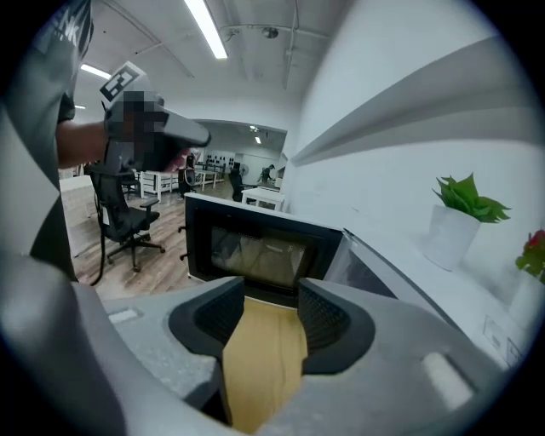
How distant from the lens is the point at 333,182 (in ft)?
3.10

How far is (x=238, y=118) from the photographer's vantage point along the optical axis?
2364 mm

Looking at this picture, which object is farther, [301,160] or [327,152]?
[301,160]

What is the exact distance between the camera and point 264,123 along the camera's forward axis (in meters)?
2.40

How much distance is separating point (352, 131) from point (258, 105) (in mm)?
2554

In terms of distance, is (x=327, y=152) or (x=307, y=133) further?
(x=307, y=133)

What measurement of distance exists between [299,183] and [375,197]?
1633 millimetres

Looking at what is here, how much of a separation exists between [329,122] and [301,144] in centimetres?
94.1

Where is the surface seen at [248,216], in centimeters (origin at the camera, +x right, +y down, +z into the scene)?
(-4.5, 0.0, 24.5)

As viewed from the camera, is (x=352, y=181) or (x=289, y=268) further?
(x=352, y=181)

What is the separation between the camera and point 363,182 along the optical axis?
60.1cm

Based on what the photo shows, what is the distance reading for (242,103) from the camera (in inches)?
88.33

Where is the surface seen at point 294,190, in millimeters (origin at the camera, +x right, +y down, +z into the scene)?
(419, -495, 2375)

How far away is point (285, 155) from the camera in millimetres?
2616

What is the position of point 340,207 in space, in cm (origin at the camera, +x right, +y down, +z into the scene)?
(45.6, -6.2, 80.1)

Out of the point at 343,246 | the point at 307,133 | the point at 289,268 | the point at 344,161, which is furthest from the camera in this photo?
the point at 307,133

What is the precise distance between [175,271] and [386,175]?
1804 mm

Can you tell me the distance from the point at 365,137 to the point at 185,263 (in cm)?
191.7

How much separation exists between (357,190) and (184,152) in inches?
30.91

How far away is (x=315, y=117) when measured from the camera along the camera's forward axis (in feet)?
3.69

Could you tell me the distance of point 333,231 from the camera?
0.753 feet

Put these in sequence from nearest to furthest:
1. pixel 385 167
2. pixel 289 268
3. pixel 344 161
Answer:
pixel 289 268
pixel 385 167
pixel 344 161

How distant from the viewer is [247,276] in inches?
12.28
